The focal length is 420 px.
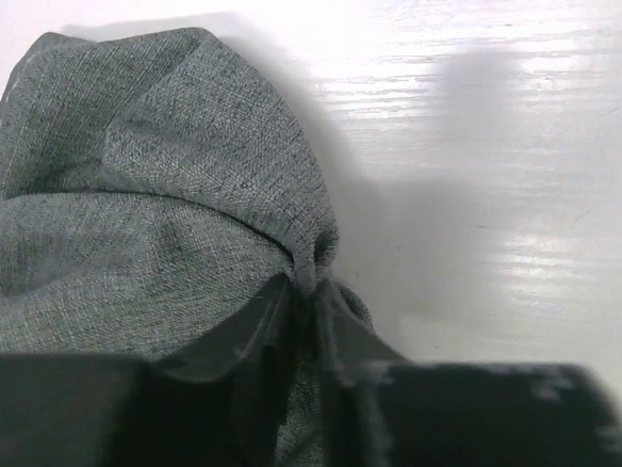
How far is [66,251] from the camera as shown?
6.63 inches

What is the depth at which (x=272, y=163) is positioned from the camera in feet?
0.467

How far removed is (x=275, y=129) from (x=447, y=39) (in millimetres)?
63

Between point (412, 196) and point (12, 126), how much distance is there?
16.3 centimetres

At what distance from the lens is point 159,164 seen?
0.484ft

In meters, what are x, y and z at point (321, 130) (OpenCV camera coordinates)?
(0.004, -0.037, 0.150)

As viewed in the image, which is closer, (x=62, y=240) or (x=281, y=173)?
(x=281, y=173)

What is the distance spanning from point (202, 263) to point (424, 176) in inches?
3.34

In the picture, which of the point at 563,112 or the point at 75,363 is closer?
the point at 75,363

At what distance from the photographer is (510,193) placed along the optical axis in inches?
5.32

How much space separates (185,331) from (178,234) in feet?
0.117

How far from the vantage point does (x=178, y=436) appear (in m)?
0.045

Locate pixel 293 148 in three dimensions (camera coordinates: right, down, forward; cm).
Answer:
(-0.6, -2.9, 14.3)

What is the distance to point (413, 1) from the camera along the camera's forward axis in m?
0.129

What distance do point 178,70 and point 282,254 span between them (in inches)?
3.04

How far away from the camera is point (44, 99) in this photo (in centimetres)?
16.3

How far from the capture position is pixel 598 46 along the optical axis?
11.7 cm

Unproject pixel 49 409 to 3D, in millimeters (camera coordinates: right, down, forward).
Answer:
(-19, 13, 30)

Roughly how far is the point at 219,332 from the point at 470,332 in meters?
0.103

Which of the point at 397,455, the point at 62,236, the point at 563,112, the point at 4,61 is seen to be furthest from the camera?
the point at 4,61

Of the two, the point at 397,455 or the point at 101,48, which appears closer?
the point at 397,455

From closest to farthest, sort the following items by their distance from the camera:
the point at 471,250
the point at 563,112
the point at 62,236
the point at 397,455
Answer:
the point at 397,455
the point at 563,112
the point at 471,250
the point at 62,236

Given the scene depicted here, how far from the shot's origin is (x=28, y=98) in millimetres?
164
